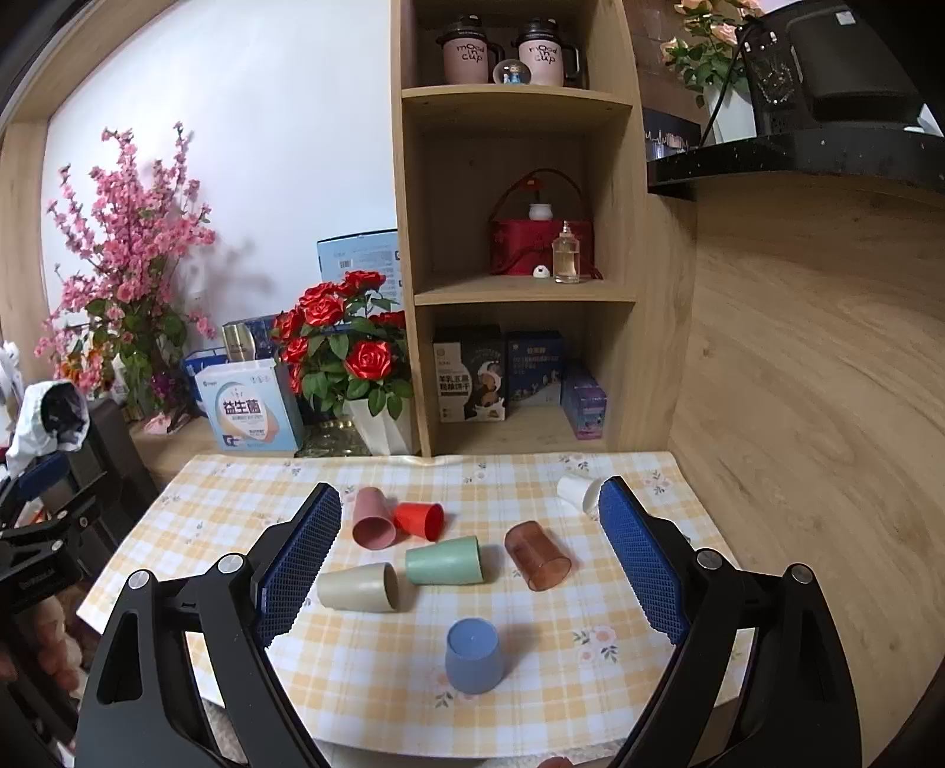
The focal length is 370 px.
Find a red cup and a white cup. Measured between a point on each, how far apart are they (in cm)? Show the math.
Red cup: pixel (421, 520), depth: about 54.9 cm
White cup: pixel (576, 490), depth: about 60.3 cm
Offset in the image plane: about 26.4 cm
Depth offset = 60.3 - 54.9 = 5.4 cm
Straight-line distance = sqrt(offset in the image plane^2 + depth offset^2) = sqrt(26.4^2 + 5.4^2) = 26.9 cm
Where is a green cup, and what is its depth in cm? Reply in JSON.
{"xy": [443, 560], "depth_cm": 46.9}
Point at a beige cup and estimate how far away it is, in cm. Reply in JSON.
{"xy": [357, 586], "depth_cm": 42.3}
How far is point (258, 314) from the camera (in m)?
1.016
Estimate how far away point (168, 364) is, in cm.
100.1
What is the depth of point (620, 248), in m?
0.659
